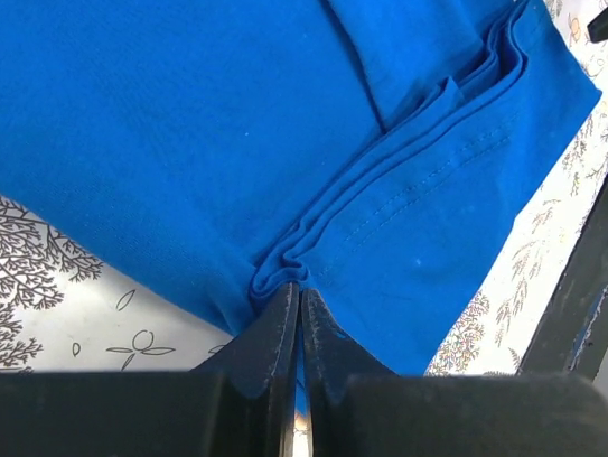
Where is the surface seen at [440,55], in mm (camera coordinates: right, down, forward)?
(59, -74, 190)

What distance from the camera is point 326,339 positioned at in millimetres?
95

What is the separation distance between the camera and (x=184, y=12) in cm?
12.8

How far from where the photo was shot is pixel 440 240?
0.615 ft

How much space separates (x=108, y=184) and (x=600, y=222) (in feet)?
1.16

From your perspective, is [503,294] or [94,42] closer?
[94,42]

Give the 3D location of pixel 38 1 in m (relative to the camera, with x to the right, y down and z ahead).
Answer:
(-0.064, -0.055, 0.107)

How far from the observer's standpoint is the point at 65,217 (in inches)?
4.32

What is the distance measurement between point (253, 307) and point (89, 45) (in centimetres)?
8.9

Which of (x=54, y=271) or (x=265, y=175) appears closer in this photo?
(x=54, y=271)

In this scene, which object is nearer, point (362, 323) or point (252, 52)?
point (252, 52)

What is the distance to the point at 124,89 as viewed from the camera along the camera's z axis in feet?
0.40

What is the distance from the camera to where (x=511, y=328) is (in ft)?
0.90

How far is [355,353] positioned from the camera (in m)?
0.09

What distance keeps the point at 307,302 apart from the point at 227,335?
0.05 metres

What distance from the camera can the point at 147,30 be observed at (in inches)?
4.86

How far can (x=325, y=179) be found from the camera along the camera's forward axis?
16.5 centimetres

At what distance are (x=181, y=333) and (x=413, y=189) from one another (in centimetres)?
10.3

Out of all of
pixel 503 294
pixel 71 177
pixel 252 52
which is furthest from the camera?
pixel 503 294

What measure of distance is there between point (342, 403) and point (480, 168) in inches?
6.59

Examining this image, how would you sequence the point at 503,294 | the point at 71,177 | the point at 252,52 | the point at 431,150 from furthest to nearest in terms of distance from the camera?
the point at 503,294 > the point at 431,150 > the point at 252,52 > the point at 71,177

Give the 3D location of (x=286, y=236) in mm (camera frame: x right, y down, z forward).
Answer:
(-6, 3, 157)

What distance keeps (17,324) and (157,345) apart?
40 millimetres
